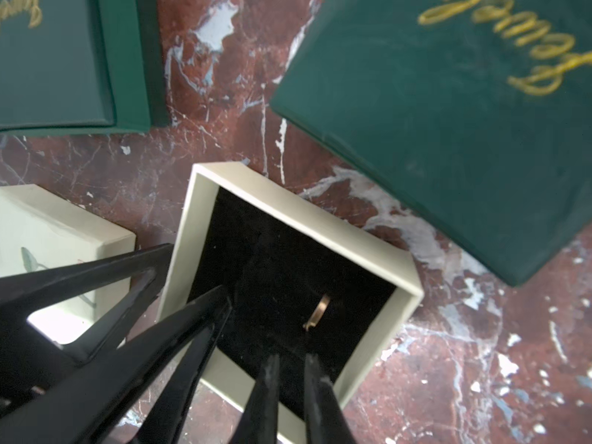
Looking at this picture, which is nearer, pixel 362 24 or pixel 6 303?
pixel 362 24

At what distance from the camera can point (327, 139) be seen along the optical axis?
0.235 feet

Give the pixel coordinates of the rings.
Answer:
(319,310)

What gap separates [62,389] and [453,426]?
152 mm

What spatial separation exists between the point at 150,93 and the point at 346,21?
92 mm

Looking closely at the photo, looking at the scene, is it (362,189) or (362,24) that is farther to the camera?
(362,189)

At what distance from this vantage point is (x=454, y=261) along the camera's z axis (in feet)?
0.34

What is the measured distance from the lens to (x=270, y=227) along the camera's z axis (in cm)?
10.5

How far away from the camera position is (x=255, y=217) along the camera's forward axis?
106 millimetres

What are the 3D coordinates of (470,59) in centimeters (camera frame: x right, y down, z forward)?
(4.0, -3.5, 5.9)

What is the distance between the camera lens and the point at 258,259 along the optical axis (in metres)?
0.11

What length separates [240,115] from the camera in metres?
0.12

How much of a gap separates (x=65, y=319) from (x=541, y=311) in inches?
9.62

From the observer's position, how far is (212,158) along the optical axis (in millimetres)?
124

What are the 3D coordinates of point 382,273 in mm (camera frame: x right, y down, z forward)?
(26, 15, 78)

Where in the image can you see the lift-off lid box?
[304, 215]

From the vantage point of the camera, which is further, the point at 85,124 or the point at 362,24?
the point at 85,124

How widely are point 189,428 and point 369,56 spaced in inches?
8.74

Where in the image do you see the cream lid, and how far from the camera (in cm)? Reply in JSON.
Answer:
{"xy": [58, 238], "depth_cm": 13.7}

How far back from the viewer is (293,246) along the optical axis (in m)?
0.10
